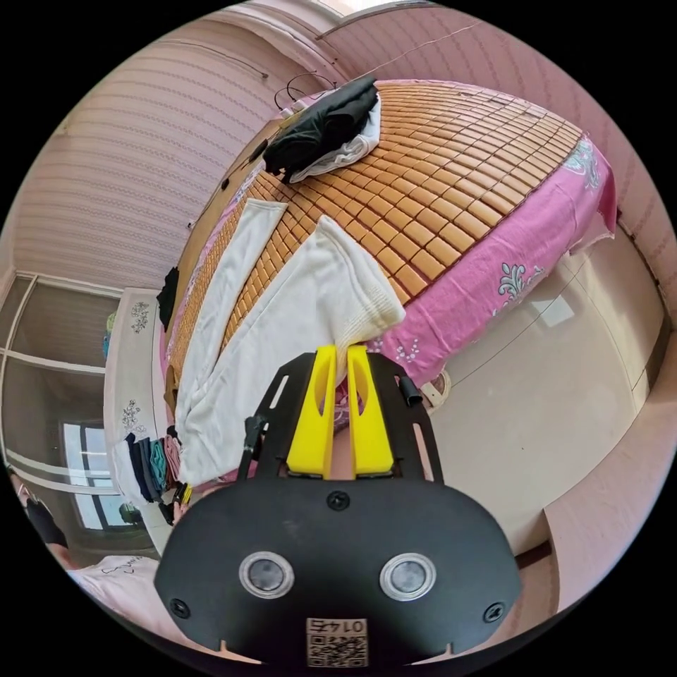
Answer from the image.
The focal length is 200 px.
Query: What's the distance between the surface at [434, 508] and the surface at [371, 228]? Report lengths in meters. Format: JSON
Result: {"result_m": 0.322}
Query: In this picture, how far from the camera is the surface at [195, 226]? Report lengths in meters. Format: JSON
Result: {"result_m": 1.346}
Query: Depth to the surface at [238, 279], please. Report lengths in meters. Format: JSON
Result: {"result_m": 0.501}
